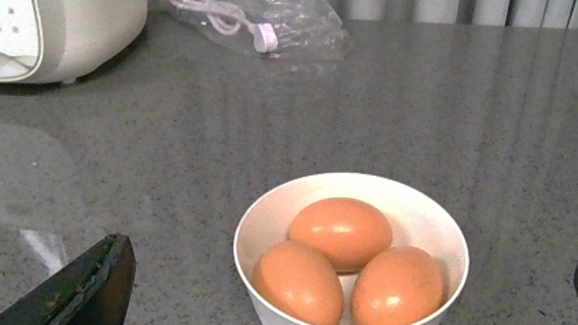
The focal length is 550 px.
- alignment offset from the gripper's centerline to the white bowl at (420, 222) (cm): right 6, then down 13
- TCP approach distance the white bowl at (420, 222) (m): 0.17
